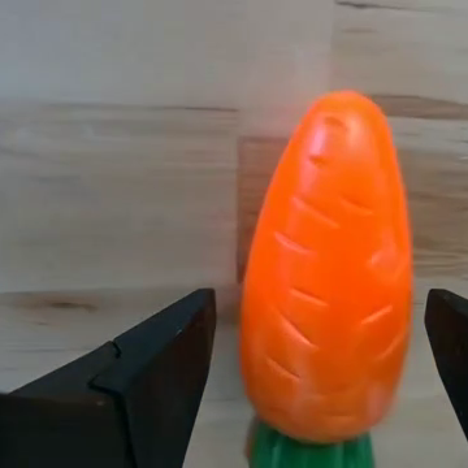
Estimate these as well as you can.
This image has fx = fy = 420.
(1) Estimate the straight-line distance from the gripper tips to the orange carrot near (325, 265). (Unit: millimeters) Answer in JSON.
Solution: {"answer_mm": 35}
